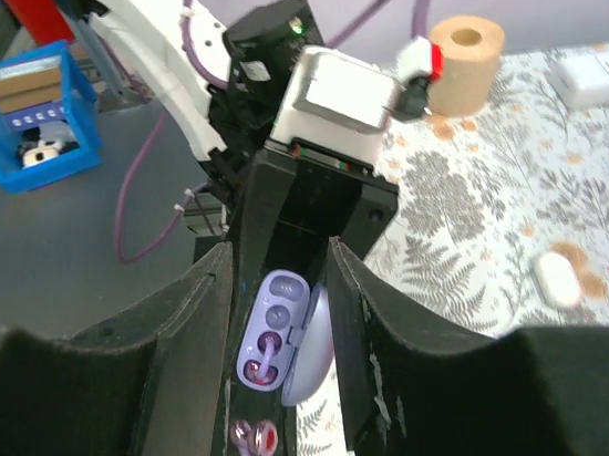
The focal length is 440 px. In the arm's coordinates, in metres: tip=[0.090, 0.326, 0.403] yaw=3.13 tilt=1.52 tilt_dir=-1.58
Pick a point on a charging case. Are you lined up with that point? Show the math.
Charging case: pixel (301, 361)
Where the gripper would land if it went straight down: (305, 330)
Gap right in the picture ~ -0.003 m
Gap up in the picture ~ -0.013 m
Picture right, in the arm's axes = (cos(yaw), sin(yaw)) = (cos(3.13), sin(3.13)) = (-1.000, 0.012)
Picture up, in the arm's axes = (-sin(yaw), cos(yaw)) = (-0.012, -1.000)
Move = gap right * picture right + gap up * picture up = -0.003 * (-1.000, 0.012) + (-0.013) * (-0.012, -1.000) = (0.003, 0.013) m
New position = tip + move = (0.090, 0.326) + (0.003, 0.013) = (0.093, 0.339) m
Distance to move = sqrt(0.003**2 + 0.013**2) = 0.013 m
Lined up (within 0.02 m)? 0.013 < 0.02, so yes
